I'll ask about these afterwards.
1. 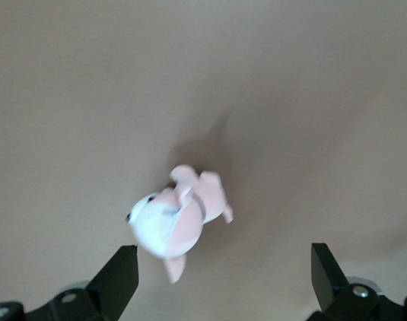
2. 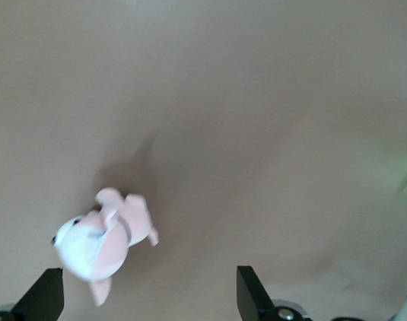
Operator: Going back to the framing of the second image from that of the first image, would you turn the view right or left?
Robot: Right.
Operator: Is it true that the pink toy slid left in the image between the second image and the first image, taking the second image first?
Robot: No.
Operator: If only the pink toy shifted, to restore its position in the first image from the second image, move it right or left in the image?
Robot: Right.
